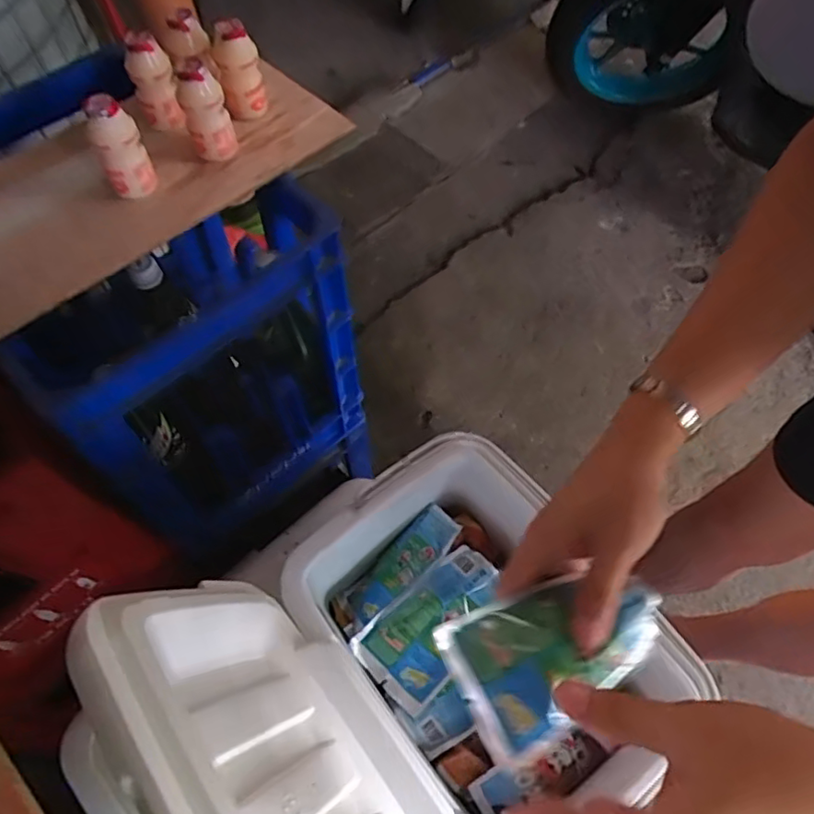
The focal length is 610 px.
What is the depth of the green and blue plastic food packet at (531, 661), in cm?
36.1
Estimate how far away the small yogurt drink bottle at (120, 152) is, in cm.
53.2
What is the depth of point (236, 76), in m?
0.57
